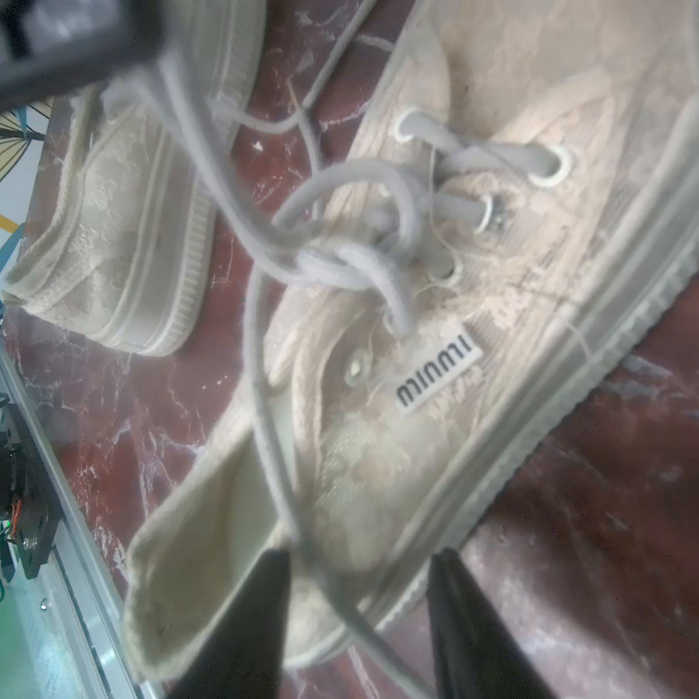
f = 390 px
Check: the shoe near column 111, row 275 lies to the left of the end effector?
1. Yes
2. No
1
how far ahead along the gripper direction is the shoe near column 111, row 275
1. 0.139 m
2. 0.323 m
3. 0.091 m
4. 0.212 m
1
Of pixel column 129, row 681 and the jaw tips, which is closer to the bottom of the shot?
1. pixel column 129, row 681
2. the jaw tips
1
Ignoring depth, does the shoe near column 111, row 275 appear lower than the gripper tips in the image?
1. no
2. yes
1
